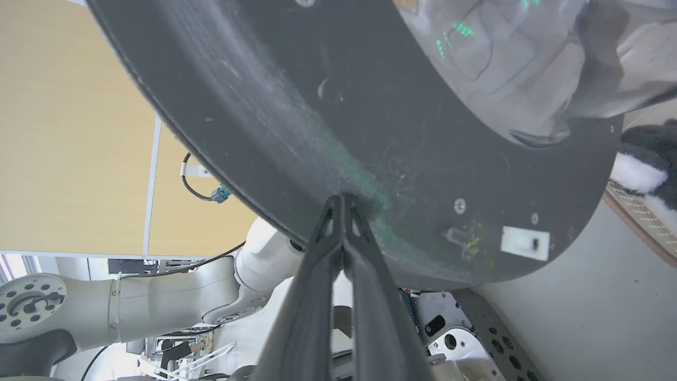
the spot at (624, 216) range from camera (m) ... 0.322
